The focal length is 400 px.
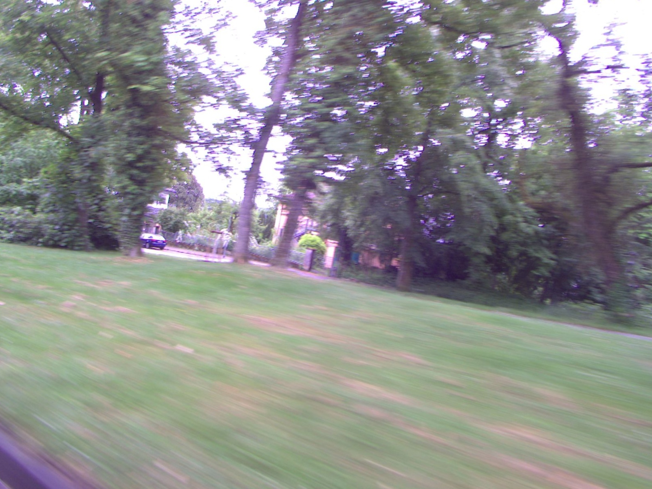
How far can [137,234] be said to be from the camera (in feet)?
41.5

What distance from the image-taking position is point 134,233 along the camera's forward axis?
41.3 ft

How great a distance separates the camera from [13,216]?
50.5 feet

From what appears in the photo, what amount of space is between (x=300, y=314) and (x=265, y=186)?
703 cm

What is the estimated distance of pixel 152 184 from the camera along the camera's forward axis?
12.5m

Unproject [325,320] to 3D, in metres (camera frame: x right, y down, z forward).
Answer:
(-0.01, 1.15, 6.31)

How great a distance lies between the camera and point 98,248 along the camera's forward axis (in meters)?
17.8

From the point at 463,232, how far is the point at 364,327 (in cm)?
1577

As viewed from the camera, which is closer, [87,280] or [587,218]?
[87,280]

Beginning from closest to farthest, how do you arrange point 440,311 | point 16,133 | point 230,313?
point 230,313
point 440,311
point 16,133

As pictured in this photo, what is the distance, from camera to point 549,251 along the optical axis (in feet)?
76.6

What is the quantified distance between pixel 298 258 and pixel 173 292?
93.6 feet

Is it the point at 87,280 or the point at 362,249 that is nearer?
the point at 87,280

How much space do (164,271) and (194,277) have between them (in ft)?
3.79

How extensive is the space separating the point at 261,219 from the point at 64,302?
46401mm

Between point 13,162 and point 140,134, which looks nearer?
point 140,134

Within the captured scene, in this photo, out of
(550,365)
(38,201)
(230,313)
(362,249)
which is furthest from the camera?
(362,249)

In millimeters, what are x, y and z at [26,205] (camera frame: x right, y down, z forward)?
(-13119, -1620, 17158)

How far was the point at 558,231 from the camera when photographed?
75.3 ft

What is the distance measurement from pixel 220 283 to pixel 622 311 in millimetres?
13732

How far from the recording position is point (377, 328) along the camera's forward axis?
19.5ft

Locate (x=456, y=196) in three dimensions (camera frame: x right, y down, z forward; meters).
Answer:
(7.71, -2.72, 24.33)

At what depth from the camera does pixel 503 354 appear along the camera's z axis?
5008mm
